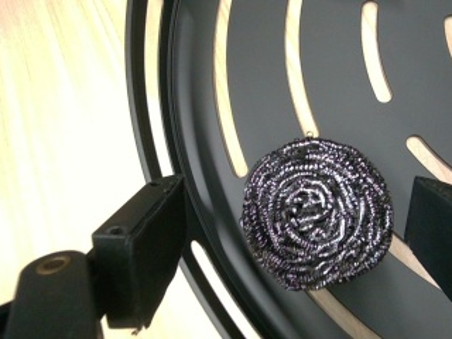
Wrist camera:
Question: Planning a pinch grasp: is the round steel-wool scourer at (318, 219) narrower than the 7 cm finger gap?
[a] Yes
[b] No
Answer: [a] Yes

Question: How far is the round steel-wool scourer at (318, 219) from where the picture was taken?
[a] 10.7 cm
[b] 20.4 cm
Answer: [a] 10.7 cm

